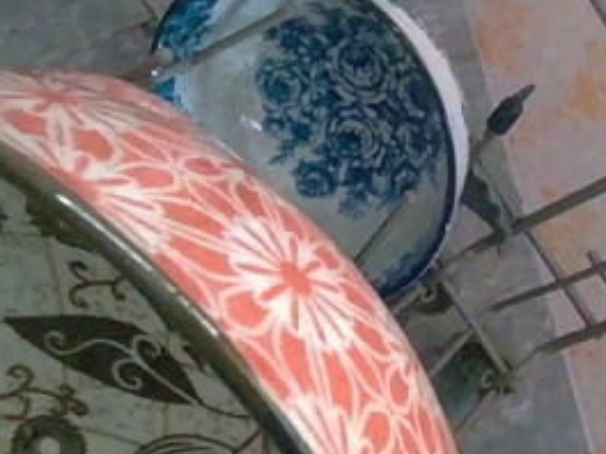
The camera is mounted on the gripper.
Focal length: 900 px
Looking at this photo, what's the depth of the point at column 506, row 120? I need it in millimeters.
319 mm
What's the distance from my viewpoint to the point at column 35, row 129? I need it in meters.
0.072 m
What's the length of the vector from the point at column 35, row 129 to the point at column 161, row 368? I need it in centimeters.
6.4 cm
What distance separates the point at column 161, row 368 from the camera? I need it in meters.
0.130 m
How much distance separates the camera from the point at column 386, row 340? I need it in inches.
3.1 in
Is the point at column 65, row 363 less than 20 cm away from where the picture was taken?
yes
